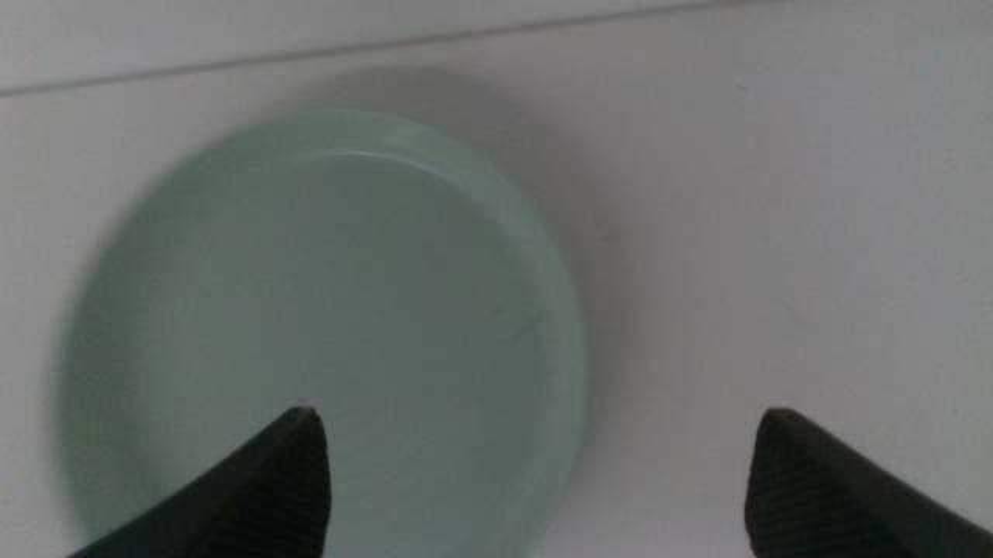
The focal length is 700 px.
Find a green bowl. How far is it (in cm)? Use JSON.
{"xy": [318, 332], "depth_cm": 26.1}
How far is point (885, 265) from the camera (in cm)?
24.2
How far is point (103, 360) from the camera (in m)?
0.26
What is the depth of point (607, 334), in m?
0.25
